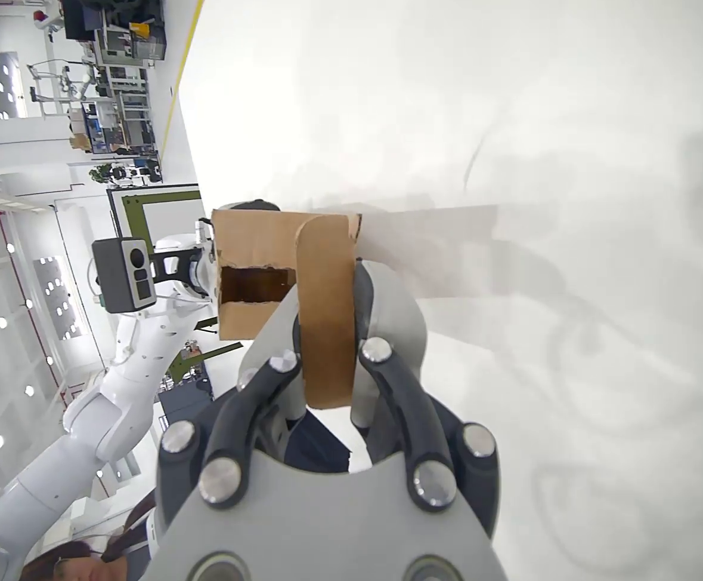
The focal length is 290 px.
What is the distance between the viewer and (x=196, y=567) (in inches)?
1.77

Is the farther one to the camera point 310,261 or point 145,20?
point 145,20

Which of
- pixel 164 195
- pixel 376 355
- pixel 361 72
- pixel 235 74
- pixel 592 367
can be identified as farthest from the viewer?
pixel 164 195

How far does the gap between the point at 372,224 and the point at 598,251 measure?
138 millimetres

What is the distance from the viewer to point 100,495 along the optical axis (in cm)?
411.9

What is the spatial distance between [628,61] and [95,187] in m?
6.777

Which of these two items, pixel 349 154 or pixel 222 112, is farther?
pixel 222 112

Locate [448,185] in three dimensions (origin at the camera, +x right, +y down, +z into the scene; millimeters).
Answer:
(53, -59, 156)

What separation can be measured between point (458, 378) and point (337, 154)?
19.0 cm

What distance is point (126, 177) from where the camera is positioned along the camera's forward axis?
455.0 centimetres

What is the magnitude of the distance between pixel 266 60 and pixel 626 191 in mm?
318

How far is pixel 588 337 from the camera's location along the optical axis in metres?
0.122

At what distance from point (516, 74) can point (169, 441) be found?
18.0 centimetres

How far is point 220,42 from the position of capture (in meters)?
0.334

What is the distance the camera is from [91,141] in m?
4.040

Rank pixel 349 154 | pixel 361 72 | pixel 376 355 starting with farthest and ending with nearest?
pixel 349 154 > pixel 361 72 > pixel 376 355

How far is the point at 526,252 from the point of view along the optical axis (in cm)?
13.3

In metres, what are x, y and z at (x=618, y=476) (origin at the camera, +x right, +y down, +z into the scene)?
(0.125, 0.087, 0.125)

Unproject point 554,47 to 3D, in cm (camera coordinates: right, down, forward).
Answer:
(7.9, -9.4, 10.1)

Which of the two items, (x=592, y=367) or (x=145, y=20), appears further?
(x=145, y=20)

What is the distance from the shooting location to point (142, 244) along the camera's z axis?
0.246 m

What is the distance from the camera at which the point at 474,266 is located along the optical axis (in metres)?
0.157

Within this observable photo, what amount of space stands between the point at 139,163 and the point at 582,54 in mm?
6014
